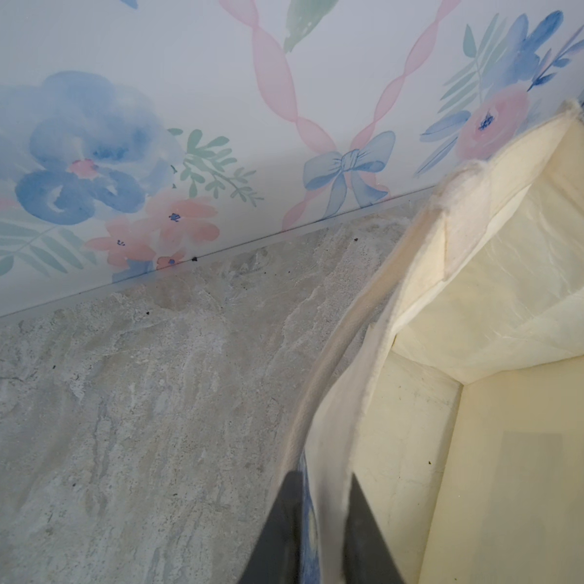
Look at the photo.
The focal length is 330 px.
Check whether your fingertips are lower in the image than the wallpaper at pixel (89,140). Yes.
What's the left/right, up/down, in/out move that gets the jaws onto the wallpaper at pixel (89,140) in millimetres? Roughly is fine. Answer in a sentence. In the end effector's own frame, reaching the wallpaper at pixel (89,140) takes a move of 207 millimeters to the left, 73 millimeters up and 258 millimeters forward.
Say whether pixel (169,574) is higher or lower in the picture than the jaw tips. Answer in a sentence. Pixel (169,574) is lower in the picture.
